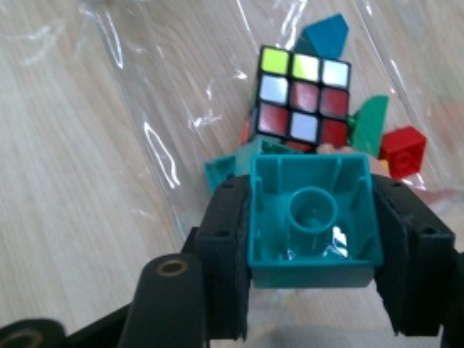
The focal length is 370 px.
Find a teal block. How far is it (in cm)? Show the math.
Pixel: (321, 39)
Endpoints: (303, 30), (344, 38)
Apparent size = √((344 − 303)² + (38 − 30)²) = 42 px
Actual size ≈ 2.9 cm
Depth = focal length × actual size ÷ apparent size = 370 × 2.9 ÷ 42 = 25.5 cm
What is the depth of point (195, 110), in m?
0.257
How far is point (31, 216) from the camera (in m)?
0.226
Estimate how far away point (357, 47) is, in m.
0.290
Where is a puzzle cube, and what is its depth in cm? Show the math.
Pixel: (300, 110)
Endpoints: (255, 93), (346, 109)
Apparent size = √((346 − 255)² + (109 − 93)²) = 92 px
Actual size ≈ 5.4 cm
Depth = focal length × actual size ÷ apparent size = 370 × 5.4 ÷ 92 = 21.7 cm
